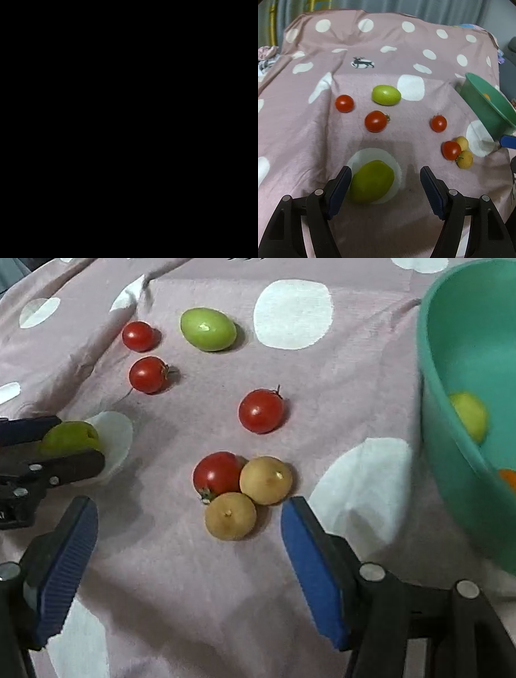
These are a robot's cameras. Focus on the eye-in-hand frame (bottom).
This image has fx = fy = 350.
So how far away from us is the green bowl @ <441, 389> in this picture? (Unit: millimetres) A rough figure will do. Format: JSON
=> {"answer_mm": 127}
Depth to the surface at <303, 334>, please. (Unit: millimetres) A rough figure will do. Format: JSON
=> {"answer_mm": 267}
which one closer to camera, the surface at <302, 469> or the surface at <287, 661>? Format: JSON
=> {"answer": "surface at <287, 661>"}
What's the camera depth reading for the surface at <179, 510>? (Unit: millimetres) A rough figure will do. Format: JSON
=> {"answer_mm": 209}
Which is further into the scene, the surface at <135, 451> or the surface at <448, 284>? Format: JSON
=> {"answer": "surface at <135, 451>"}
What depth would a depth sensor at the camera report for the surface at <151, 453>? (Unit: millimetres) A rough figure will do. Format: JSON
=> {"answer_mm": 237}
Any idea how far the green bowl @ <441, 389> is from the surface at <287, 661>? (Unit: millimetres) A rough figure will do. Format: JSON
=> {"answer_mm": 124}
